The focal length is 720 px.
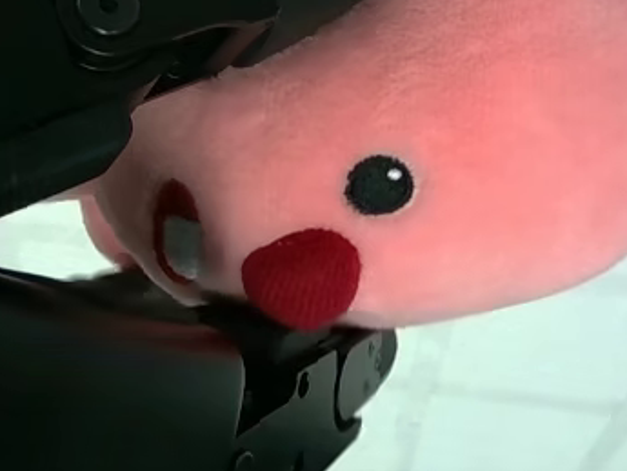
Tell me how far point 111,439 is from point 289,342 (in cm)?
4.4

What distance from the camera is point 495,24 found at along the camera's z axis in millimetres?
105

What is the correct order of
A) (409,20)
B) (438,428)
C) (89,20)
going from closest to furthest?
(89,20) < (409,20) < (438,428)

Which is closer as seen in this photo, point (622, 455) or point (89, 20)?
point (89, 20)

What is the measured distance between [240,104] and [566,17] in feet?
0.162

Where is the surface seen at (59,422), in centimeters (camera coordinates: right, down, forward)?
(-2.4, 1.7, 6.6)

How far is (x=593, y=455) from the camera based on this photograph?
381mm

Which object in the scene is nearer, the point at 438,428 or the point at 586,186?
the point at 586,186

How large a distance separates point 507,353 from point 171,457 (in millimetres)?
259

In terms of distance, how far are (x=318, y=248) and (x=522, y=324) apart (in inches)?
8.24

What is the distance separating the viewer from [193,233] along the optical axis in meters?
0.115

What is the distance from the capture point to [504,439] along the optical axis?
0.379 metres

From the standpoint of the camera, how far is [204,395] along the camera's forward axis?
0.081 metres

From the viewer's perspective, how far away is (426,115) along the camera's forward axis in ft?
0.355

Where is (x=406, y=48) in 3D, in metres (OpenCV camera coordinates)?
(0.014, -0.028, 0.106)

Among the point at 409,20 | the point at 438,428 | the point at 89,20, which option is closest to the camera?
the point at 89,20

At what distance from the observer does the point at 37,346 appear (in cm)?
6.4

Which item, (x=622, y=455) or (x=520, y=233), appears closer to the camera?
(x=520, y=233)

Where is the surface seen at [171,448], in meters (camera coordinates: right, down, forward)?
(-0.015, 0.023, 0.078)

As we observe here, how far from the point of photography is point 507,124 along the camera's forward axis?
4.32 inches

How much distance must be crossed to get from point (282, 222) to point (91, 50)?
0.156 ft

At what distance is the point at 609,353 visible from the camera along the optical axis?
12.15 inches

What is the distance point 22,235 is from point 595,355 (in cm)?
24.0
